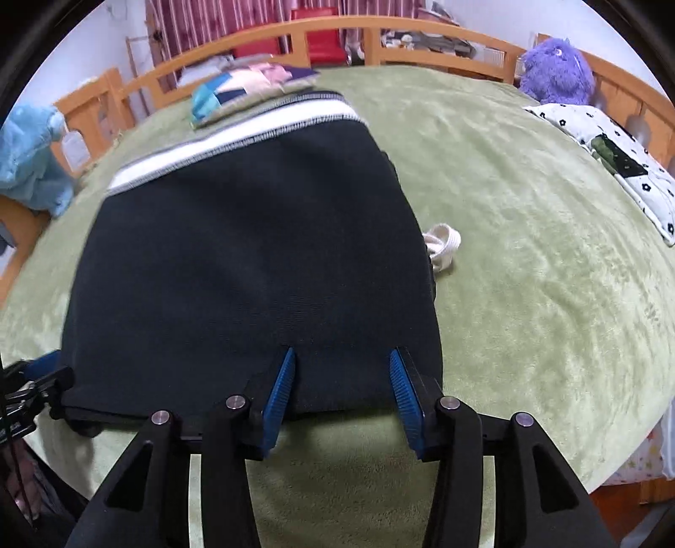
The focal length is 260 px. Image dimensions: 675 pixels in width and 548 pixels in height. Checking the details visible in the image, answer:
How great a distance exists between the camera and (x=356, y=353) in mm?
125

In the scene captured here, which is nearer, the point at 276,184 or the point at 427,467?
the point at 427,467

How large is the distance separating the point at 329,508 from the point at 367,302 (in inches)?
4.51

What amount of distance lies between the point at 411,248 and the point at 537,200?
0.752 ft

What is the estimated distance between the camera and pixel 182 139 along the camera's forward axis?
0.448m

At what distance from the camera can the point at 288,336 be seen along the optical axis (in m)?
0.128

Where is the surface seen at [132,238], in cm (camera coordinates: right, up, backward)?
(-17.3, 4.0, -15.9)

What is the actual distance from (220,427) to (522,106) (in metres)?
1.074

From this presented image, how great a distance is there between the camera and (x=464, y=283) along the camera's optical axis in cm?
17.4

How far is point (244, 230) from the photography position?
0.500ft

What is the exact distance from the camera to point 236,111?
495 millimetres

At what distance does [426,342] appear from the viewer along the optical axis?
0.127 metres

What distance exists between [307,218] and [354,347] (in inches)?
3.06

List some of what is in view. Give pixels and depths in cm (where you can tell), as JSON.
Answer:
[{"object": "blue plush", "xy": [30, 156]}, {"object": "purple plush toy", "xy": [557, 71]}, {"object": "pants", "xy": [253, 253], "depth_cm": 14.6}, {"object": "white patterned cloth", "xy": [612, 152]}, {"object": "white drawstring", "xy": [443, 249], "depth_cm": 16.0}, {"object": "wooden rail", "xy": [338, 22]}]

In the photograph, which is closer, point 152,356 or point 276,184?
point 152,356

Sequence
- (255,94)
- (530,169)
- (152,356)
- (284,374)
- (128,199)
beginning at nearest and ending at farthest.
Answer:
(284,374), (152,356), (128,199), (530,169), (255,94)

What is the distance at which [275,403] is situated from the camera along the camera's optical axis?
0.262ft

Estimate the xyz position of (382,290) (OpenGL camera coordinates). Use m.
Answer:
(0.020, -0.002, -0.132)
